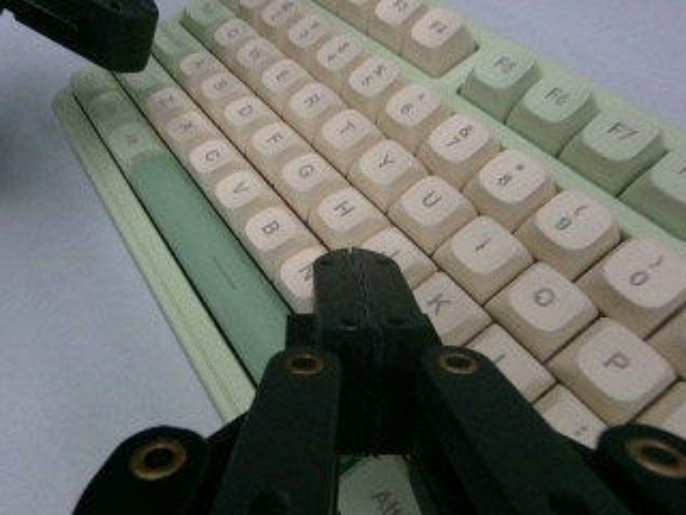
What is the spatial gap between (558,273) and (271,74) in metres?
0.117

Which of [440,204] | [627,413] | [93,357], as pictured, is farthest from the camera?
[93,357]

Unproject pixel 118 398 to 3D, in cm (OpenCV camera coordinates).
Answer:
(-7.1, 4.4, 14.2)

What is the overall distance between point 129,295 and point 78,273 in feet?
0.086

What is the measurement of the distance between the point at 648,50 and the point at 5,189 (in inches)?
10.90

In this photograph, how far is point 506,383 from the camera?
65 millimetres

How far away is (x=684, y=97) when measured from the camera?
176 mm

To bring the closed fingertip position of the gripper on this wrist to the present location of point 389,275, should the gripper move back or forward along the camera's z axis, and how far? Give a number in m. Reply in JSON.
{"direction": "back", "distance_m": 0.021}

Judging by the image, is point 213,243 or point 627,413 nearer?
point 627,413

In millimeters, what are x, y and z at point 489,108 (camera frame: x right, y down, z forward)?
(44, -45, 143)

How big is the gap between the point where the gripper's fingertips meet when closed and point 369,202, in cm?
3.2

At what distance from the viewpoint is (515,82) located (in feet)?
0.451

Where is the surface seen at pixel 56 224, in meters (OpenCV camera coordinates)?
(-0.118, -0.014, 0.184)

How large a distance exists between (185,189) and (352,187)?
0.054 metres

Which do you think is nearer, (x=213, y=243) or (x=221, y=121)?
(x=213, y=243)

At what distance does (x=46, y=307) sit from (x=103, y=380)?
4.2 centimetres

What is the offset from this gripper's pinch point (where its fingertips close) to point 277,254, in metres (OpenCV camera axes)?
(-0.019, -0.007, 0.015)

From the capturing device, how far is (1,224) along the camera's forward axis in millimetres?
188

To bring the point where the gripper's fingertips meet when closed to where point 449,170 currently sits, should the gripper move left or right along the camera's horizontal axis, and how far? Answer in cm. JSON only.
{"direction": "right", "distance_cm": 2.9}

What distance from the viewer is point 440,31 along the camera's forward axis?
6.07 inches

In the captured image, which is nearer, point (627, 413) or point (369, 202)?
point (627, 413)

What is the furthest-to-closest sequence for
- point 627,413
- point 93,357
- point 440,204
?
point 93,357 > point 440,204 > point 627,413

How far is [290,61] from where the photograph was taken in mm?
168

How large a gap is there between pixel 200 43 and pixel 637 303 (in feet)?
0.597

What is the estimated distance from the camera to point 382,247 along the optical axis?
4.86 inches

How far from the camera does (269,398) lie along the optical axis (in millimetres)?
61

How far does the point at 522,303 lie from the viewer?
0.111 metres
